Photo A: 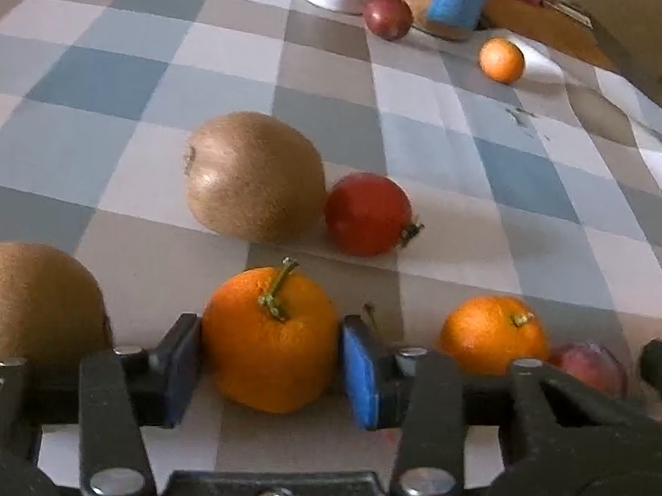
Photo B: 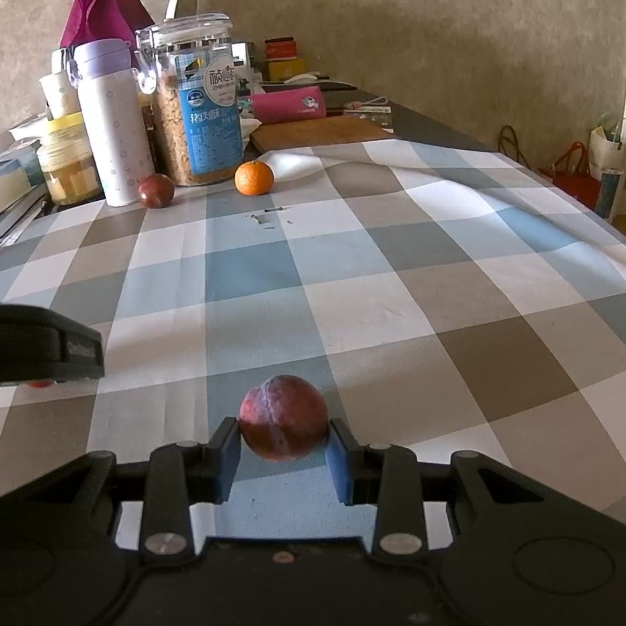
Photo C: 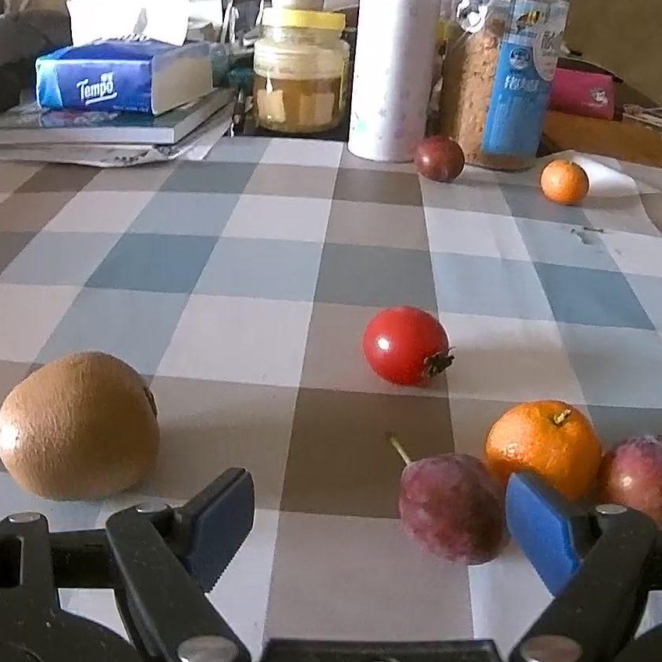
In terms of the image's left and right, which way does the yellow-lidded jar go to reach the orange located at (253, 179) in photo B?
right
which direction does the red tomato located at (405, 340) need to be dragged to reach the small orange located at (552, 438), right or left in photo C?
right
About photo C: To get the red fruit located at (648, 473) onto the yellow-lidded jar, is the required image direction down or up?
up
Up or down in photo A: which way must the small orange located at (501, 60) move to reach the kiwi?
down
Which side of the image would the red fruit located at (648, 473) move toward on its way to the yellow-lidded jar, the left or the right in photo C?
left
